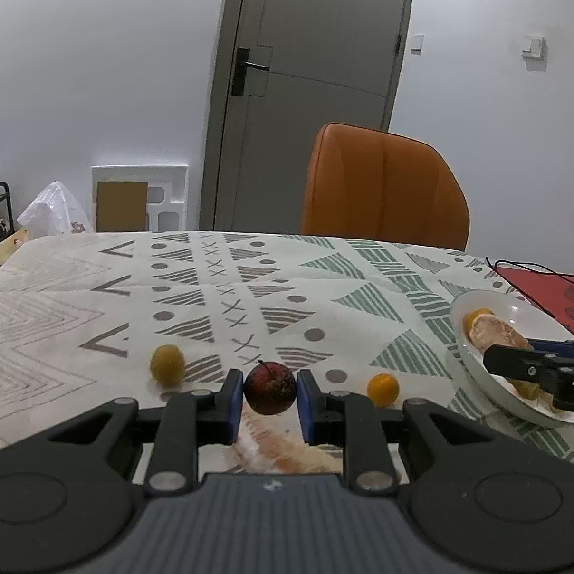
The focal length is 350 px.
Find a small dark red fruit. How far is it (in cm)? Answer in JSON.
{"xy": [269, 387], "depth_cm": 13.5}
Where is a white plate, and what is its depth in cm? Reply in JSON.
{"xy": [532, 322], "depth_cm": 34.0}
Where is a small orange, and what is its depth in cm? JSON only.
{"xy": [382, 389], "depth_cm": 24.3}
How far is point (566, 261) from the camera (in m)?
0.73
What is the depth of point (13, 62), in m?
1.01
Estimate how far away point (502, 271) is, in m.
0.55
